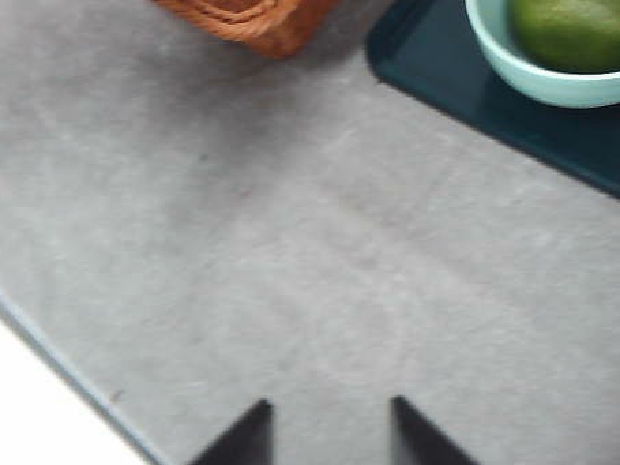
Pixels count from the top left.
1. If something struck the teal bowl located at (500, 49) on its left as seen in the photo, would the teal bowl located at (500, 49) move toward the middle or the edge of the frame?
the edge
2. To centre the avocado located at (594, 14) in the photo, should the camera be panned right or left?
right
